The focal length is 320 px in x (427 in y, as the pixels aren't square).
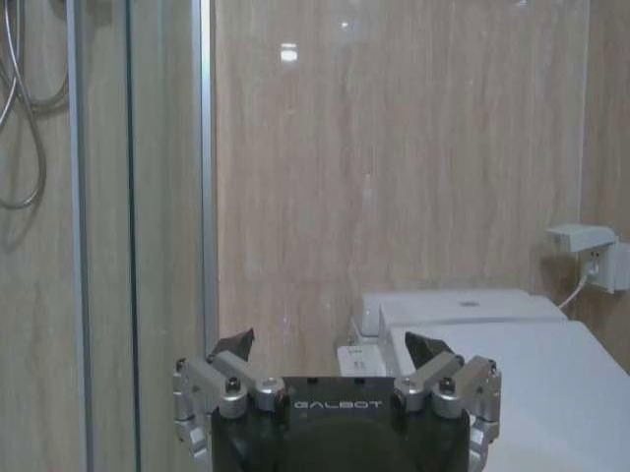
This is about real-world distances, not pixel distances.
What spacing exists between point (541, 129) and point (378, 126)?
0.484 meters

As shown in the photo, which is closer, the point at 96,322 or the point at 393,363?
the point at 96,322

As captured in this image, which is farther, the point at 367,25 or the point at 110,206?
the point at 367,25

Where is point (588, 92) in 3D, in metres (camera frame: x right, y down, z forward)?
(0.798, -0.325, 0.932)

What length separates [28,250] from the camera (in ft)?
2.714

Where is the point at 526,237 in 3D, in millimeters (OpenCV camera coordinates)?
(615, -7, 933)

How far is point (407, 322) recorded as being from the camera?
2.073 ft

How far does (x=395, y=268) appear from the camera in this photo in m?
0.916

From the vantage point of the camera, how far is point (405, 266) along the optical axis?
91.8 centimetres

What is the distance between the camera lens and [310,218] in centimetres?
88.6

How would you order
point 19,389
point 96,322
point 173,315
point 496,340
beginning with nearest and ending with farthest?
point 96,322, point 496,340, point 173,315, point 19,389

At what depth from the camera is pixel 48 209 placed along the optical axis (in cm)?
82.8

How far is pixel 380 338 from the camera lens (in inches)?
26.38

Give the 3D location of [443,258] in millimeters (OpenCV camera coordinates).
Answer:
(368, 38, 926)

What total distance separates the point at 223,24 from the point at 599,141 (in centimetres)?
108.6

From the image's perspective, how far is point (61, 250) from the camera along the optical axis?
832 millimetres

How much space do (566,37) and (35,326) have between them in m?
1.581

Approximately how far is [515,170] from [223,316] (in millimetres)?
880

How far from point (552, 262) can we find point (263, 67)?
0.936 metres

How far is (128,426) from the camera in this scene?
0.426 metres

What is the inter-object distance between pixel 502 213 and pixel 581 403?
526mm

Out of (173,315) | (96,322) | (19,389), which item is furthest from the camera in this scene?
(19,389)

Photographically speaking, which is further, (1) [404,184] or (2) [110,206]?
(1) [404,184]
